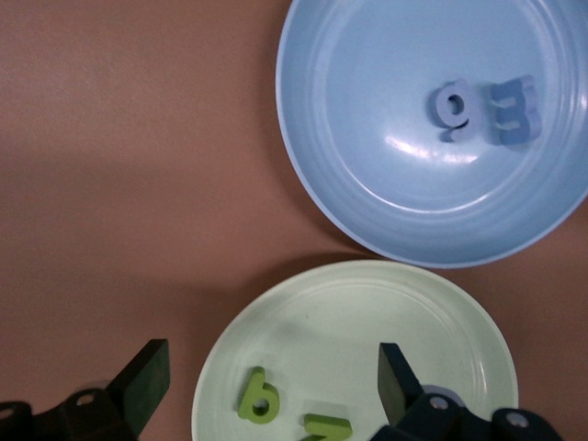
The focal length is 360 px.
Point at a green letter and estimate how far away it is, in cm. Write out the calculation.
Position in the image: (260, 401)
Edge pixels: (245, 390), (279, 403)
Size in the image = √((279 − 245)² + (403 − 390)²) = 36 px
Real size ≈ 2.3 cm
Distance = focal length × real size / size in the image = 360 × 2.3 / 36 = 23.0 cm
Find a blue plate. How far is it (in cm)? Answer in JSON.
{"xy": [366, 66], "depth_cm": 20.6}
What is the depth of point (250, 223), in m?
0.217
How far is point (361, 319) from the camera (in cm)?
22.6
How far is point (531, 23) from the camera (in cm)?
20.9
